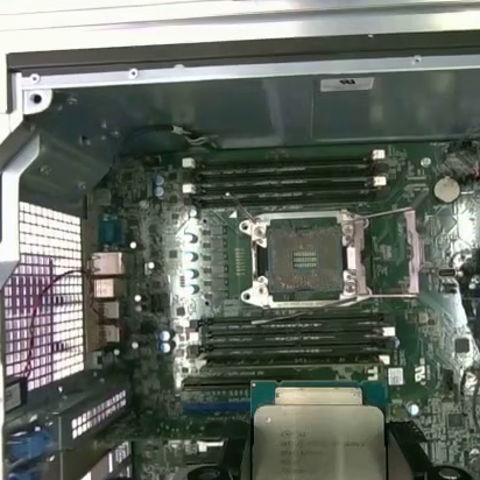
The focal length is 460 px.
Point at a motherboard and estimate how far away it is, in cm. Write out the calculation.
Location: (302, 263)
Edge pixels: (100, 321), (463, 310)
Span in the image = sqrt((463 - 100)**2 + (321 - 310)**2) = 363 px
Physical span ~ 28.5 cm
Distance from the camera = focal length * physical span / span in the image = 460 * 28.5 / 363 = 36.1 cm
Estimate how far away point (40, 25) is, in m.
0.405
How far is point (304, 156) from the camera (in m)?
0.370
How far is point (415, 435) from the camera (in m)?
0.135
